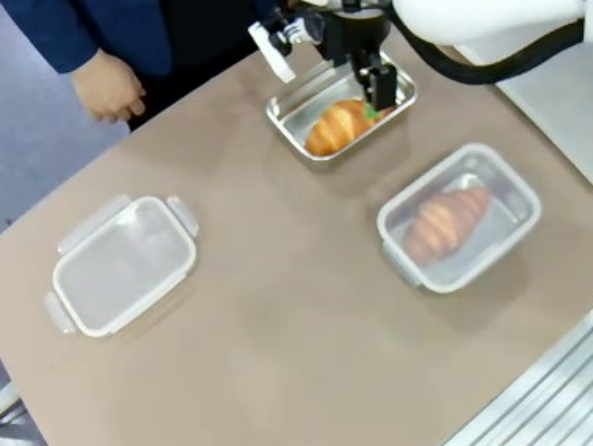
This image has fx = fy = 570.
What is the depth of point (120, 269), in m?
0.72
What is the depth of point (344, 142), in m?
0.72
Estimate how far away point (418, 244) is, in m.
0.71
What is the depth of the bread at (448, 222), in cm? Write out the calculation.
Actual size ≈ 7.1 cm
Endpoints: (427, 201), (466, 241)
Apparent size = √((466 - 427)² + (241 - 201)²) = 56 px
Distance from the camera = focal length · actual size / apparent size = 570 · 7.1 / 56 = 72.3 cm
